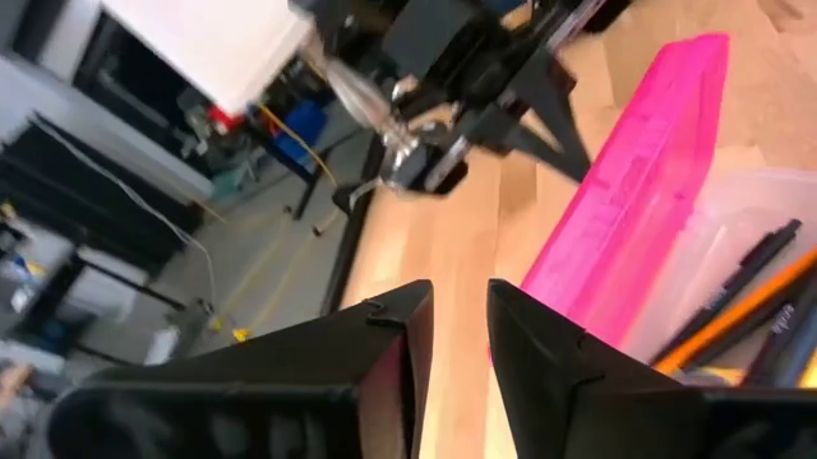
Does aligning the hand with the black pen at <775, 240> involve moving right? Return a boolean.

True

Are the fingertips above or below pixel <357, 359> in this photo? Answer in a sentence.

The fingertips appear above pixel <357, 359> in the photo.

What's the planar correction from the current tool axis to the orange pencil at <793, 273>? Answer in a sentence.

Move the gripper 233 millimetres to the right and 57 millimetres down.

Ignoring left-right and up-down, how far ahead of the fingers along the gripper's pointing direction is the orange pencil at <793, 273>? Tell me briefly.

Roughly 141 millimetres.

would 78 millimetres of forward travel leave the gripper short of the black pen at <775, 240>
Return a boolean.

True

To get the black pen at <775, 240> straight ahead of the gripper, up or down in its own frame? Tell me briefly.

The gripper should go down.

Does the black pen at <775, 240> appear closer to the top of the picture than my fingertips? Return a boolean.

True.

